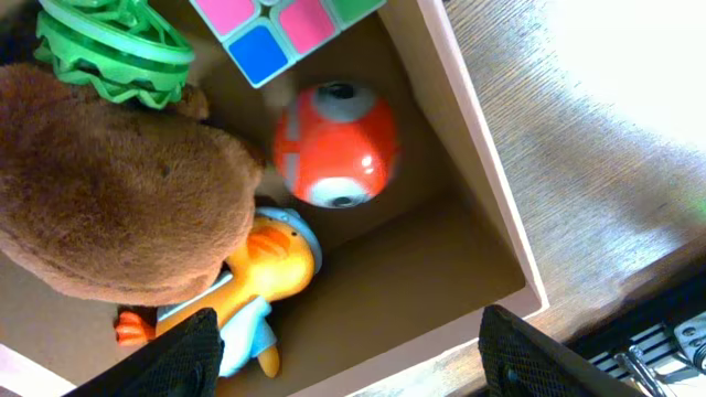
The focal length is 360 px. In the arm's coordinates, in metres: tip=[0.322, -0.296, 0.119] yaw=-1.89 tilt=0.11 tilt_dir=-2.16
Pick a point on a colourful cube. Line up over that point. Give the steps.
Colourful cube: pixel (270, 31)
Spot straight below the gripper: (335, 196)
Error right in the picture ≈ -0.021 m
Error up in the picture ≈ 0.068 m
Picture right, in the arm's axes = (cos(yaw), sin(yaw)) = (cos(-1.89), sin(-1.89)) = (-0.314, -0.949)
Picture up, in the arm's axes = (-sin(yaw), cos(yaw)) = (0.949, -0.314)
Move = error right * picture right + error up * picture up = -0.021 * (-0.314, -0.949) + 0.068 * (0.949, -0.314) = (0.071, -0.001) m
New position = tip + move = (0.322, -0.296) + (0.071, -0.001) = (0.393, -0.297) m
Distance to move = sqrt(0.071^2 + (-0.001)^2) = 0.071 m
Lined up to begin with (within 0.02 m)? 0.071 >= 0.02, so no
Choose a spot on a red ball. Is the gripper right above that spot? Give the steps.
Red ball: pixel (337, 148)
Spot straight below the gripper: (335, 196)
Error right in the picture ≈ 0.001 m
Error up in the picture ≈ 0.022 m
Picture right, in the arm's axes = (cos(yaw), sin(yaw)) = (cos(-1.89), sin(-1.89)) = (-0.314, -0.949)
Picture up, in the arm's axes = (-sin(yaw), cos(yaw)) = (0.949, -0.314)
Move = error right * picture right + error up * picture up = 0.001 * (-0.314, -0.949) + 0.022 * (0.949, -0.314) = (0.021, -0.008) m
New position = tip + move = (0.322, -0.296) + (0.021, -0.008) = (0.343, -0.304) m
Distance to move = sqrt(0.021^2 + (-0.008)^2) = 0.022 m
Lined up (within 0.02 m)? 0.022 >= 0.02, so no
